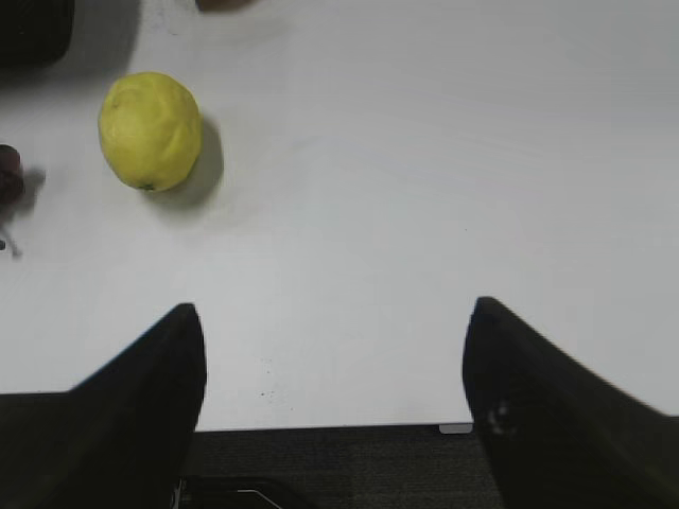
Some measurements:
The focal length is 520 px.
Please say distance from gripper finger tip until the yellow lemon. (in mm) 253 mm
